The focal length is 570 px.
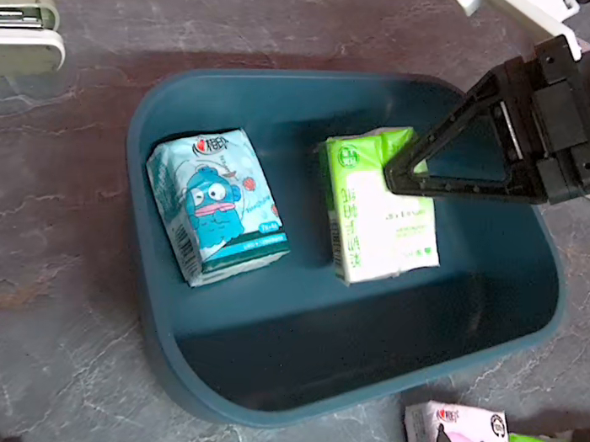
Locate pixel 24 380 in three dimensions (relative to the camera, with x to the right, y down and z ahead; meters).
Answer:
(-0.118, 0.064, 0.262)

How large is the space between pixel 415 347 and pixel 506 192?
11.7cm

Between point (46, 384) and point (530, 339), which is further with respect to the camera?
point (530, 339)

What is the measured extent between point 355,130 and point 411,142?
8.0cm

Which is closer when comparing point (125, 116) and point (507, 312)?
point (125, 116)

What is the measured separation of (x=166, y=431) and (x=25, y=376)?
67mm

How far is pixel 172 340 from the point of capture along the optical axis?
22.8cm

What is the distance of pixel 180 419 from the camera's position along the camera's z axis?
0.929ft

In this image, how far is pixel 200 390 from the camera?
0.740 feet

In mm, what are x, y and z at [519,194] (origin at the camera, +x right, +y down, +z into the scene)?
(106, -13, 269)

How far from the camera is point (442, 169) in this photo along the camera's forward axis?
348mm

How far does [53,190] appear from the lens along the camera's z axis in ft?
0.98

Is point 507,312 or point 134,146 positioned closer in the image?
point 134,146

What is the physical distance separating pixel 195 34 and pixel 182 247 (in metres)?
0.16

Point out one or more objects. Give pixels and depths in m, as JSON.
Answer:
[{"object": "green-and-white packet", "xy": [374, 234], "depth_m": 0.313}, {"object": "light blue packet", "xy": [218, 205], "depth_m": 0.294}, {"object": "dark teal storage box", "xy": [336, 398], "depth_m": 0.247}]

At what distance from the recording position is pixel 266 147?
0.36 meters

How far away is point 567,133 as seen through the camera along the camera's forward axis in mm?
241

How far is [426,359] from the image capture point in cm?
34.9
